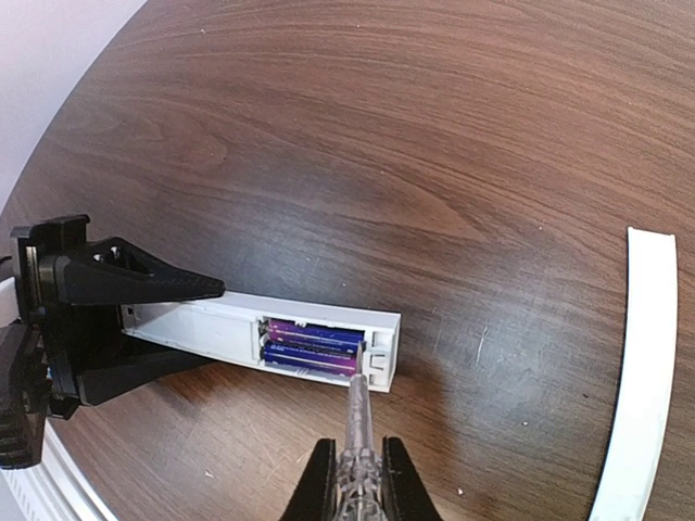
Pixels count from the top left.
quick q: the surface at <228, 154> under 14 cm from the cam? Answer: no
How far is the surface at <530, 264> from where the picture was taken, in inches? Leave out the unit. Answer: 6
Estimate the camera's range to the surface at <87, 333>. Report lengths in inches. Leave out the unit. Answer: 6
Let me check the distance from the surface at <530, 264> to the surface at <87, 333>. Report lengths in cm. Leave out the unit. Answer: 22
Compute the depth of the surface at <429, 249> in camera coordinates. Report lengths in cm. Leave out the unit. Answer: 18
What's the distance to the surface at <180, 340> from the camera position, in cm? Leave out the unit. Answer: 16
